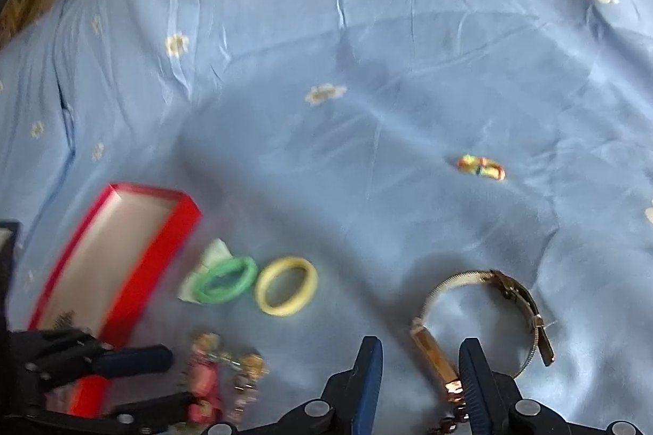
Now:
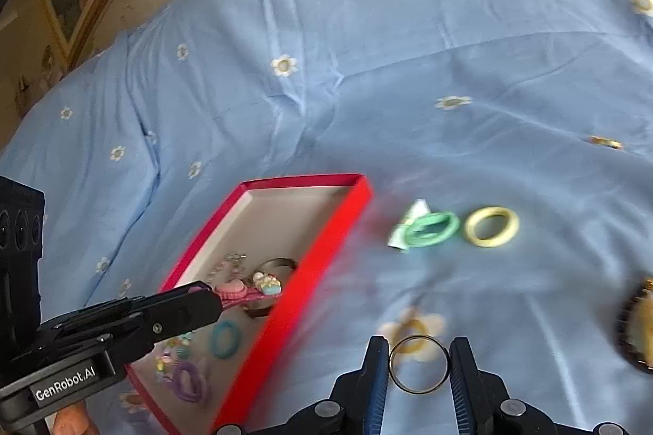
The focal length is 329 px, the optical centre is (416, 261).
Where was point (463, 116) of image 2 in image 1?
[322, 115]
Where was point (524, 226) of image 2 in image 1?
[321, 292]
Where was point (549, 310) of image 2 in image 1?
hidden
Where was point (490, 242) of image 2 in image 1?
[278, 310]
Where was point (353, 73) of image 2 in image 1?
[241, 54]
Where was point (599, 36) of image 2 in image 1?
[529, 19]
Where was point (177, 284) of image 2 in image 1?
[52, 295]
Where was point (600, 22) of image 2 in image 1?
[533, 3]
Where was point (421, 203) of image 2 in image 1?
[220, 244]
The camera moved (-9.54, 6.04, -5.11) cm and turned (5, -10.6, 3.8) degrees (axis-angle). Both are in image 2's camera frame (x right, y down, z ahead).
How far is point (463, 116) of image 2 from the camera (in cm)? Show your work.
In image 1: (322, 115)
Lens distortion: too large to triangulate
Depth ~ 34.8 cm
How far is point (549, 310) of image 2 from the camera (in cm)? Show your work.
In image 1: hidden, so can't triangulate
Depth ~ 18.5 cm
